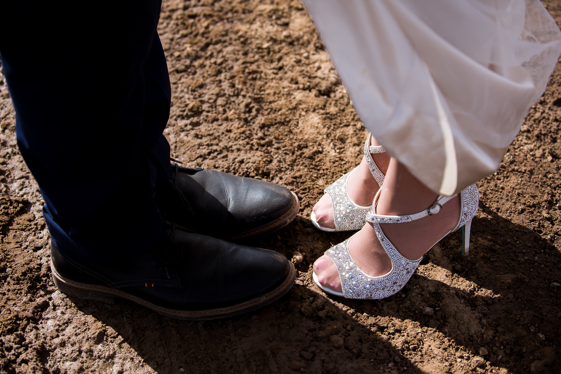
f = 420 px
How wide do my fingers need to spread to hold the rhinestone high heel sandal near (x=398, y=262)? Reply in plain English.
3.6 inches wide.

What's the black leather shoe near (x=182, y=277)'s width? Reply in plain English.
The black leather shoe near (x=182, y=277): about 4.1 inches.

Roughly how long would you say the black leather shoe near (x=182, y=277) is? Reply in plain English.
About 11.0 inches, I think.

